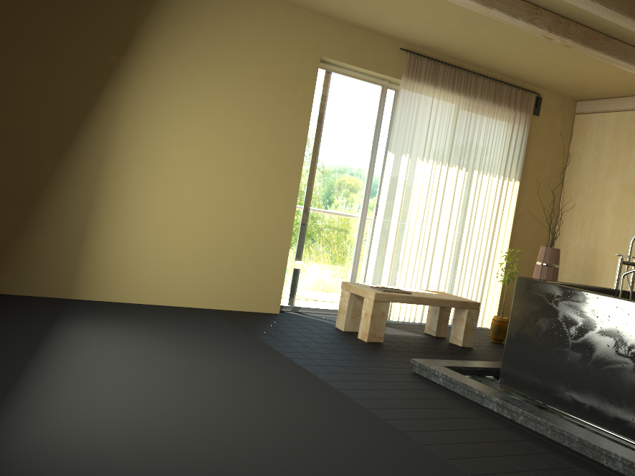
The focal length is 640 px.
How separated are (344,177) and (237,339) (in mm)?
2247

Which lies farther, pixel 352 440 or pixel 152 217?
pixel 152 217

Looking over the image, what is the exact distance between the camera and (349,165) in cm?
605

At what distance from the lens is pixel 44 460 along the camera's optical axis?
2.09m

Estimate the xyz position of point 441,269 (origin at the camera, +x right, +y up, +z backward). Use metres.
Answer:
(1.25, -0.32, -6.45)

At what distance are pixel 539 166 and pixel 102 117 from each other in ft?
15.2

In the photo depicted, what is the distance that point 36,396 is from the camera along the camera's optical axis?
8.72 ft

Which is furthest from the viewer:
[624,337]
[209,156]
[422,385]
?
[209,156]

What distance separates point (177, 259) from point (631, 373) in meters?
3.39

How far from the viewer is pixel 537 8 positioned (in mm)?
4525

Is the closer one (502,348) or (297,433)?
(297,433)

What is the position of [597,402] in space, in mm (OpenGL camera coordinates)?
(1520, -893, -3462)

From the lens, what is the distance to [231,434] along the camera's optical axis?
2595 millimetres

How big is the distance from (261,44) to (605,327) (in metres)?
3.47

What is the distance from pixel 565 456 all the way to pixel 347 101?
12.6 ft

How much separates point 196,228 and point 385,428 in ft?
9.11

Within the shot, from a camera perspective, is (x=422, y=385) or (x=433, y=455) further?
(x=422, y=385)

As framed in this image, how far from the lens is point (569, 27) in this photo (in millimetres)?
4697

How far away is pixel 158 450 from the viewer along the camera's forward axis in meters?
2.32

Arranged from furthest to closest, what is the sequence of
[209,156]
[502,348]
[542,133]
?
1. [542,133]
2. [502,348]
3. [209,156]

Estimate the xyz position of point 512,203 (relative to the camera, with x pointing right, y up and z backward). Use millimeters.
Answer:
(2094, 365, -6817)

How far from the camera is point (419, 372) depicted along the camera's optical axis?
4.20 m

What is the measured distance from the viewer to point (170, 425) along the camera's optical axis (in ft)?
8.47
